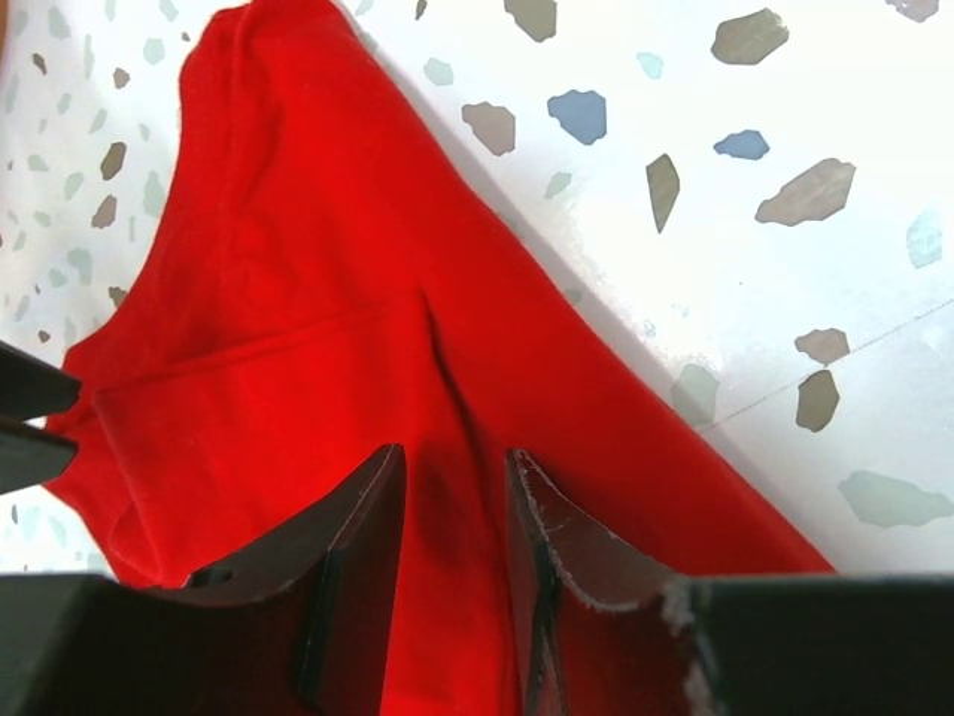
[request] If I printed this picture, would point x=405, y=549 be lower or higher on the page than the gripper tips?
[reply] lower
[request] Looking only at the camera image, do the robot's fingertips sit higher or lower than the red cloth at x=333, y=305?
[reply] lower
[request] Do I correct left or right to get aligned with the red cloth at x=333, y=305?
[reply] left
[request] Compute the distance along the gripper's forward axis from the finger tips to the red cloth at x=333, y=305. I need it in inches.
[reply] 2.2 in
